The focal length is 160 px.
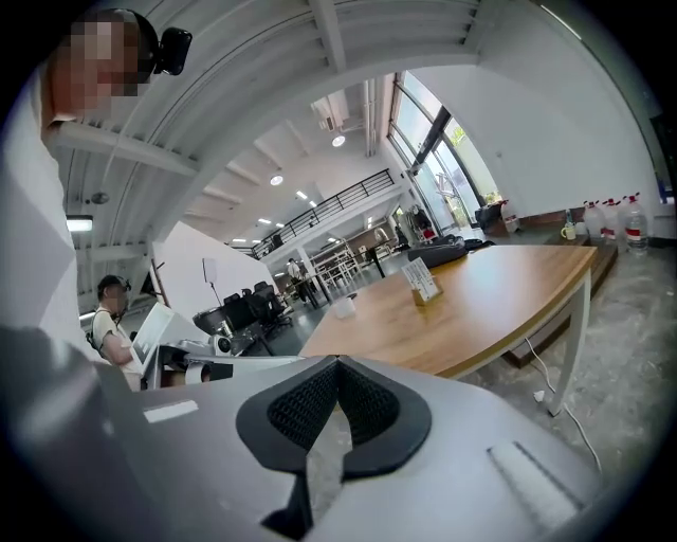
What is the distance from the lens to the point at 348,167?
5.643 m

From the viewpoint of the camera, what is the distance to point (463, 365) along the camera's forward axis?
0.223 m

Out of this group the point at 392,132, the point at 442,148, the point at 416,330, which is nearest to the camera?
the point at 416,330

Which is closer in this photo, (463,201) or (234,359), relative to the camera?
(234,359)

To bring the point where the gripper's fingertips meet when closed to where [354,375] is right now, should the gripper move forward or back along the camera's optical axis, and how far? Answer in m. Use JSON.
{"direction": "back", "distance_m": 0.021}

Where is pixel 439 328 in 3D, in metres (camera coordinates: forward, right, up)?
(0.350, 0.250, -0.138)

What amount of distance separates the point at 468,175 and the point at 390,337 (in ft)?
14.265

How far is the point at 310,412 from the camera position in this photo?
0.074 m

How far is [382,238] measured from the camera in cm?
211.1

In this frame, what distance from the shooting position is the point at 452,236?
0.973 meters

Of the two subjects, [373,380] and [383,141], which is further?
[383,141]

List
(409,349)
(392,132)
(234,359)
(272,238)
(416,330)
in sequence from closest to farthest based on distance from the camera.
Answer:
(234,359) < (409,349) < (416,330) < (392,132) < (272,238)

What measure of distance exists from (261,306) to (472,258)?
3.405 m

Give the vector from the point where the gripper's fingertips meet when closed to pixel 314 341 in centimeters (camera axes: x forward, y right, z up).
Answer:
(54.5, -9.8, -23.9)

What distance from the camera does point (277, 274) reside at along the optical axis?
610.5cm

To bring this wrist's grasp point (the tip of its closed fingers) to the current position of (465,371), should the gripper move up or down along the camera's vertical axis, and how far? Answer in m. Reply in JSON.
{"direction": "down", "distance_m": 0.126}

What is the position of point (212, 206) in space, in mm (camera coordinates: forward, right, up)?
(4578, -4530, 2367)

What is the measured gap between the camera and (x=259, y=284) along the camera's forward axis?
351.7 centimetres

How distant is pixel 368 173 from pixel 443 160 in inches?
129.01

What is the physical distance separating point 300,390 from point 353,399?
0.038 m

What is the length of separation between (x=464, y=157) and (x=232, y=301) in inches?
227.53

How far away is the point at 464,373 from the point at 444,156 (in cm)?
491.0

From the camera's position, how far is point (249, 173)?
4526mm

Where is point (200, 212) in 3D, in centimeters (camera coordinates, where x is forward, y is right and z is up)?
(435.9, -485.7, 214.0)

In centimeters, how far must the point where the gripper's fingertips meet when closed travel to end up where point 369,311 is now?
62.6

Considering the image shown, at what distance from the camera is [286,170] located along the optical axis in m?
5.164
